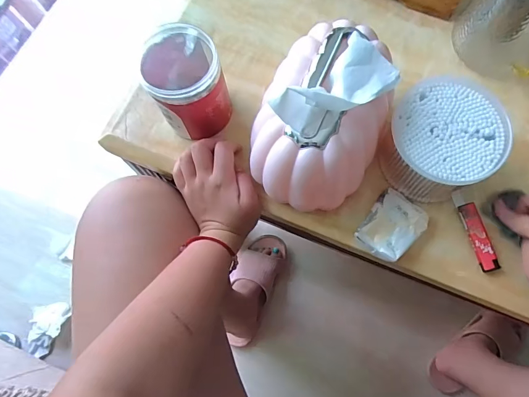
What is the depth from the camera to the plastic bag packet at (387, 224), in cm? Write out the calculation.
Opposite edges: (411, 202), (374, 255)
True size across the view ~ 7.5 cm
Size in pixels = sqrt((411 - 374)**2 + (255 - 202)**2) = 65 px
Focal length ~ 360 px
Distance from the camera = focal length * true size / size in pixels = 360 * 7.5 / 65 = 41.5 cm
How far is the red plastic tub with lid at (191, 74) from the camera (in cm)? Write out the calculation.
Opposite edges: (186, 24), (187, 139)
True size across the view ~ 13.2 cm
Size in pixels = sqrt((187 - 186)**2 + (139 - 24)**2) = 115 px
Distance from the camera = focal length * true size / size in pixels = 360 * 13.2 / 115 = 41.3 cm
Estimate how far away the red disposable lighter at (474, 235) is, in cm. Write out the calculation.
Opposite edges: (458, 189), (492, 271)
True size across the view ~ 10.2 cm
Size in pixels = sqrt((492 - 458)**2 + (271 - 189)**2) = 89 px
Distance from the camera = focal length * true size / size in pixels = 360 * 10.2 / 89 = 41.3 cm
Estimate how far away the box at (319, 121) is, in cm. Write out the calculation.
Opposite edges: (363, 25), (295, 209)
True size across the view ~ 20.7 cm
Size in pixels = sqrt((363 - 295)**2 + (209 - 25)**2) = 196 px
Distance from the camera = focal length * true size / size in pixels = 360 * 20.7 / 196 = 38.0 cm
